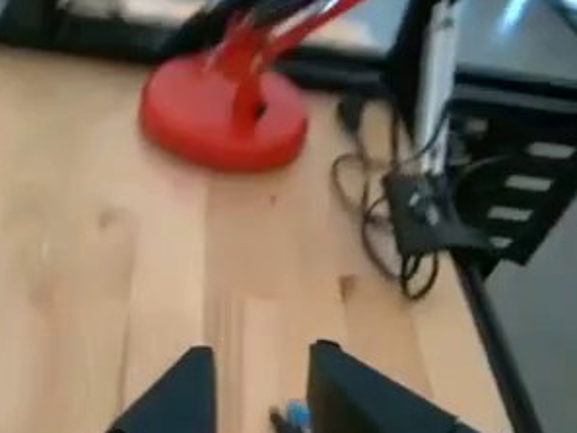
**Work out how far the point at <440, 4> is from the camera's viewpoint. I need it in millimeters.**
It's about 555 millimeters away.

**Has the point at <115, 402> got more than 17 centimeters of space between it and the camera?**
Yes.

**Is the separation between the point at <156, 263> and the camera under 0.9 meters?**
Yes.

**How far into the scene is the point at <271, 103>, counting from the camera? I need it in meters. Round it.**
Approximately 0.54 meters.

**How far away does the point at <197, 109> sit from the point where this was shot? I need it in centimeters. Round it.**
Depth: 52 centimeters.

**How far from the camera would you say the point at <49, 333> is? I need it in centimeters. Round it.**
It's 35 centimeters away.

